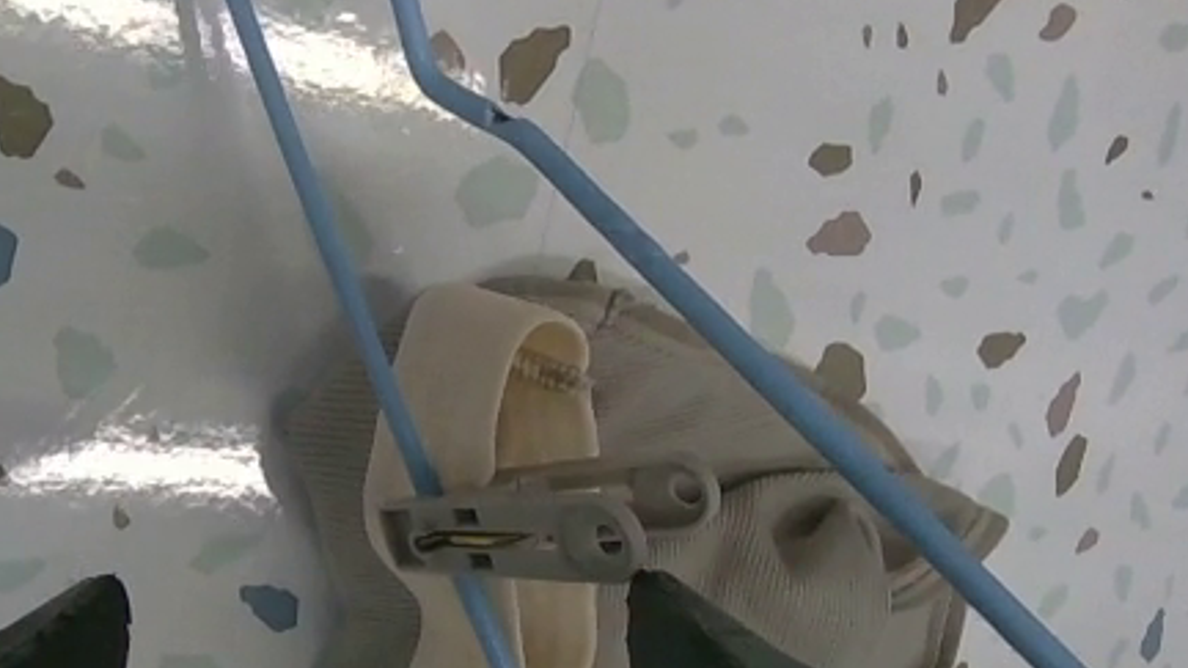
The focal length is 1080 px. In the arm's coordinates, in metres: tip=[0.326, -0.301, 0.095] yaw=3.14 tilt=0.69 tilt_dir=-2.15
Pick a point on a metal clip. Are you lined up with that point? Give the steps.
Metal clip: pixel (570, 520)
Where the gripper would land, going straight down: (227, 436)
Gap right in the image ≈ 0.028 m
Gap up in the image ≈ 0.009 m (measured parallel to the ground, though from here the point appears below the landing spot)
Image right, in the arm's axes = (cos(yaw), sin(yaw)) = (cos(3.14), sin(3.14)) = (-1.000, 0.002)
Image up, in the arm's axes = (-sin(yaw), cos(yaw)) = (-0.002, -1.000)
Move = gap right × image right + gap up × image up = 0.028 × (-1.000, 0.002) + 0.009 × (-0.002, -1.000) = (-0.028, -0.009) m
Target = tip + move = (0.326, -0.301) + (-0.028, -0.009) = (0.298, -0.310) m
Length of the move = √((-0.028)² + (-0.009)²) = 0.029 m
Lined up (within 0.02 m)? 0.029 ≥ 0.02, so no
